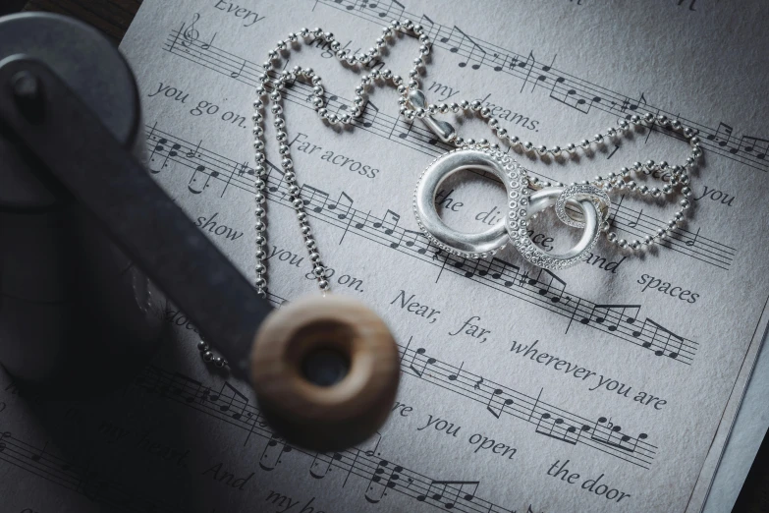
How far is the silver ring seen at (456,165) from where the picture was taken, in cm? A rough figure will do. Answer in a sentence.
From where the picture was taken, the silver ring seen at (456,165) is about 29cm away.
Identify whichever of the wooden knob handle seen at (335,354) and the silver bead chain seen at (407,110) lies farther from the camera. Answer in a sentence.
For the wooden knob handle seen at (335,354) versus the silver bead chain seen at (407,110), the deeper object is the silver bead chain.
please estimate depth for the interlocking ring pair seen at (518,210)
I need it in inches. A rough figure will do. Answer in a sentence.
The camera is separated from the interlocking ring pair seen at (518,210) by 11in.
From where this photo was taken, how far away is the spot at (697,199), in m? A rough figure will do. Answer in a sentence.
The distance from the camera to the spot at (697,199) is 0.29m.
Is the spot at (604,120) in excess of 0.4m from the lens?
No.
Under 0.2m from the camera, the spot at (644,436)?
No.
